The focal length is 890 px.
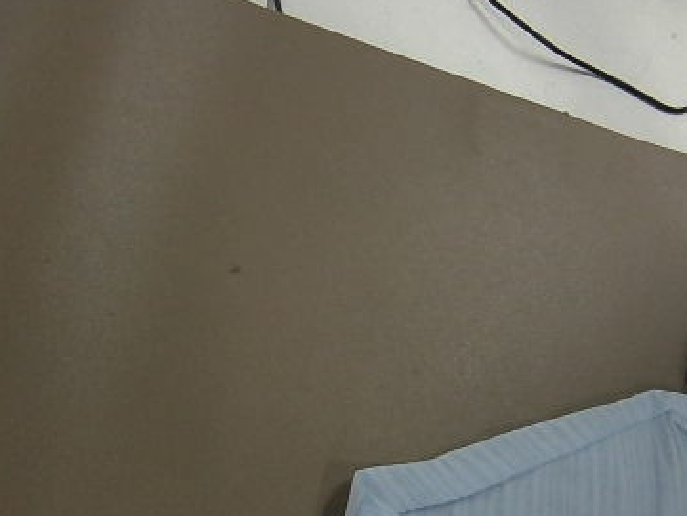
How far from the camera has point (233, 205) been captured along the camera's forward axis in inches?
12.28

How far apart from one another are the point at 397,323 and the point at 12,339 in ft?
0.42

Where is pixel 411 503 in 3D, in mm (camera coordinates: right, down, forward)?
(22, 79, 284)

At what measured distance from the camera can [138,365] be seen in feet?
0.90

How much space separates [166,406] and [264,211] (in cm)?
8.0

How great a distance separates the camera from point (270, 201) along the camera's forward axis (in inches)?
12.50

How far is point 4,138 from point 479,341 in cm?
17.8

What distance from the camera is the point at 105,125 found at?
31.0cm

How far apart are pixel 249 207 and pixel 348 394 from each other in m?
0.07

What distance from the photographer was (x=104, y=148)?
0.30 metres

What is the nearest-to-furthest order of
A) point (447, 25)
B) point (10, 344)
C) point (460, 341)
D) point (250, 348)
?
point (10, 344)
point (250, 348)
point (460, 341)
point (447, 25)

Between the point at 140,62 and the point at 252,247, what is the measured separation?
0.272ft

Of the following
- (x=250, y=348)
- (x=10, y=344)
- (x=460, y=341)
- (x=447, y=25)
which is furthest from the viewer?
(x=447, y=25)

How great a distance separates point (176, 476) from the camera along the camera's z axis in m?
0.26

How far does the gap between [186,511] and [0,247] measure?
0.332 ft

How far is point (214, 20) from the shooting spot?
34.6 centimetres

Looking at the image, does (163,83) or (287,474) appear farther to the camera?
(163,83)

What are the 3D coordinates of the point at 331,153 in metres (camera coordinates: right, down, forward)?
(-0.005, -0.039, 0.336)

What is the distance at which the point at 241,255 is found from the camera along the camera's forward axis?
30.5cm

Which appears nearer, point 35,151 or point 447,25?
point 35,151

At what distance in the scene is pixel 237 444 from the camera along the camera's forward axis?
0.28m

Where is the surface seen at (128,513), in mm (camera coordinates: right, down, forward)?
(-63, 74, 255)
